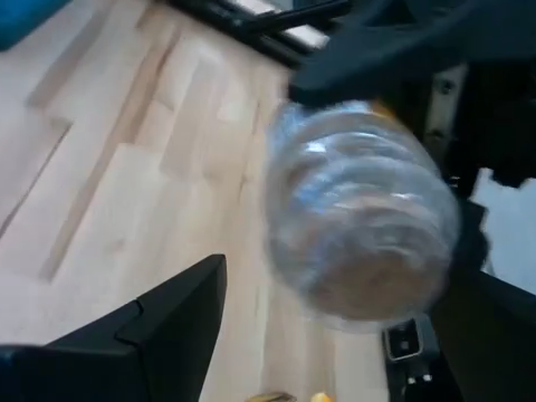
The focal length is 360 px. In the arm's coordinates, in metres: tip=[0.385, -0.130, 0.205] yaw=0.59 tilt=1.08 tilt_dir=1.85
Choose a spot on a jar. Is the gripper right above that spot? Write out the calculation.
Jar: at (361, 218)
Going straight down, the gripper lands at: (154, 388)
Offset right in the image ≈ -0.022 m (measured in the arm's xy plane; from this camera angle, the point appears right of the landing spot)
Offset up in the image ≈ -0.014 m (measured in the arm's xy plane; from this camera angle, the point appears above the landing spot)
Image right, in the arm's axes = (cos(yaw), sin(yaw)) = (cos(0.59), sin(0.59)) = (0.831, 0.556)
Image up, in the arm's axes = (-sin(yaw), cos(yaw)) = (-0.556, 0.831)
Move = offset right × image right + offset up × image up = -0.022 × (0.831, 0.556) + (-0.014) × (-0.556, 0.831) = (-0.010, -0.024) m
Target = tip + move = (0.385, -0.130) + (-0.010, -0.024) = (0.375, -0.154) m
Length of the move = √((-0.010)² + (-0.024)²) = 0.026 m
Lined up (within 0.02 m)? 0.026 ≥ 0.02, so no
